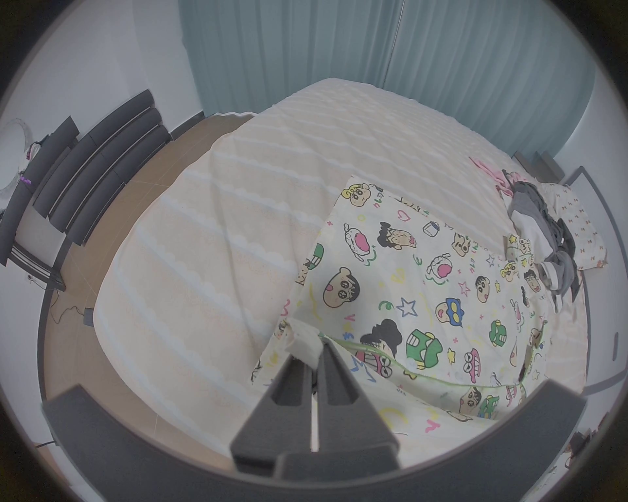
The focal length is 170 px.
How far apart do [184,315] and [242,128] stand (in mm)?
458

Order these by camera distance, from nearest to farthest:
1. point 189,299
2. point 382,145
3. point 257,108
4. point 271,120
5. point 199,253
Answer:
point 189,299 < point 199,253 < point 382,145 < point 271,120 < point 257,108

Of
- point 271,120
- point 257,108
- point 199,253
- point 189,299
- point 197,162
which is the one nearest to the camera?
point 189,299

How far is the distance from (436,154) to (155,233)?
681 mm

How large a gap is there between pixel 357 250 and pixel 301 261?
76 mm

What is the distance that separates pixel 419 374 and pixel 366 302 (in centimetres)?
10.4

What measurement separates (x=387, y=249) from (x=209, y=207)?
281mm

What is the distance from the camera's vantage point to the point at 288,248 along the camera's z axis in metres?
0.218

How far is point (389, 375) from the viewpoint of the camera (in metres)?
0.146

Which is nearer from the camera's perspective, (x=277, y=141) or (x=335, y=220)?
(x=335, y=220)

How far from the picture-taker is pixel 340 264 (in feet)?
0.682

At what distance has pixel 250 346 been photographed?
16.2 cm

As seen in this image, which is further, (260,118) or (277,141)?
(260,118)

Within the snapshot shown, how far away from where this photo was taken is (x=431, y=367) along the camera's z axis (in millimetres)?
144

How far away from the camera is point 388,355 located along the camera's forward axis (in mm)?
152

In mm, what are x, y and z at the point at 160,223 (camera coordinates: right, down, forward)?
(-262, -47, 228)

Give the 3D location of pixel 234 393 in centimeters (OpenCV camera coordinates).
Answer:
(-8.2, 15.0, 13.7)

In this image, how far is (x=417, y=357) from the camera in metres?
0.153

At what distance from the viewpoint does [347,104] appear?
0.489 metres

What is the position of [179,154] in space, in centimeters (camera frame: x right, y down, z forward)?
(-106.8, -77.2, 103.0)

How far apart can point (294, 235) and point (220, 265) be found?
0.105m

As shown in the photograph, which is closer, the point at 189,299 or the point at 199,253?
the point at 189,299

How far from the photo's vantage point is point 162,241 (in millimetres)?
213
